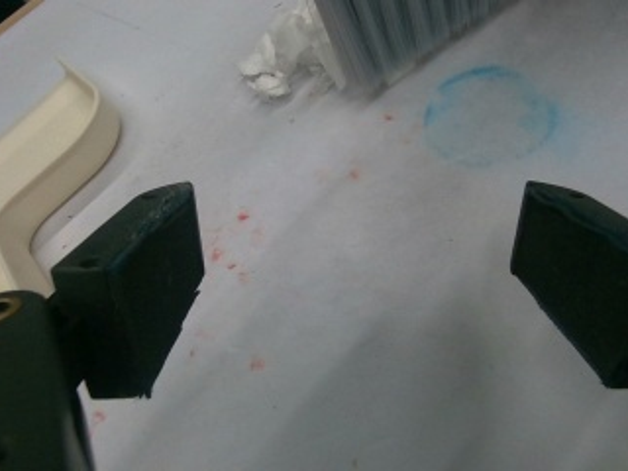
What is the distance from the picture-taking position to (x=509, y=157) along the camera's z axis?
140 millimetres

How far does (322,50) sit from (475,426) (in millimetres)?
160

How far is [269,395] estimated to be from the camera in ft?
0.418

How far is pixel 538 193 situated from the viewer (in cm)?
8.1

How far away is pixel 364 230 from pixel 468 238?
34 millimetres

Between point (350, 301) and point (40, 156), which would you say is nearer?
point (350, 301)

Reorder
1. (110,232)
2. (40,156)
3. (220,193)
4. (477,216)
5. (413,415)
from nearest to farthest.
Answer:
(110,232)
(413,415)
(477,216)
(220,193)
(40,156)

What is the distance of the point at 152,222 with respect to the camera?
3.34 inches

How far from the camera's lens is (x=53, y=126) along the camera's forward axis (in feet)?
0.808

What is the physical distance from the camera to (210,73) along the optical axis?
22.6cm

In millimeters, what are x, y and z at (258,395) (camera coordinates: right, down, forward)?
(-17, 48, 129)

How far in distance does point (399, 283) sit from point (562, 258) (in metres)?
0.057

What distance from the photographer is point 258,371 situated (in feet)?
0.435

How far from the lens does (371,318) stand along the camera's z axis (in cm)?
12.9

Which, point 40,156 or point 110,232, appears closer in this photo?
point 110,232

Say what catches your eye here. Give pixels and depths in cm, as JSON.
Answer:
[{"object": "crumpled scrap", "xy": [277, 59], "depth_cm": 19.6}]

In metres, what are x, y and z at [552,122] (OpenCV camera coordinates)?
(0.082, -0.039, 0.141)

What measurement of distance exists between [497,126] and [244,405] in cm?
12.6
